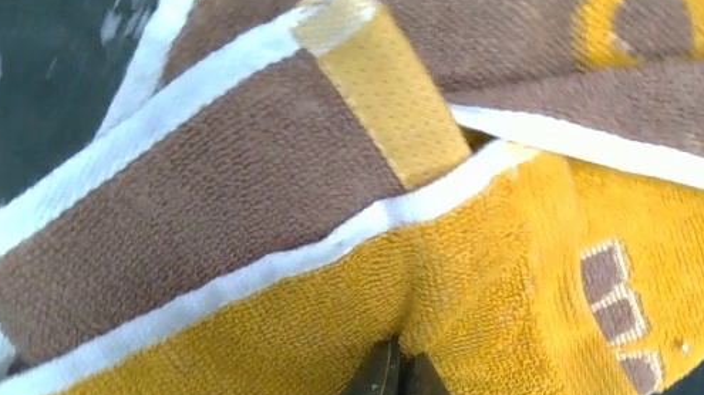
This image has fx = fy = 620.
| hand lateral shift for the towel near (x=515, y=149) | 0.023 meters right |
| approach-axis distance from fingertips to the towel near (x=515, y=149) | 0.021 meters |
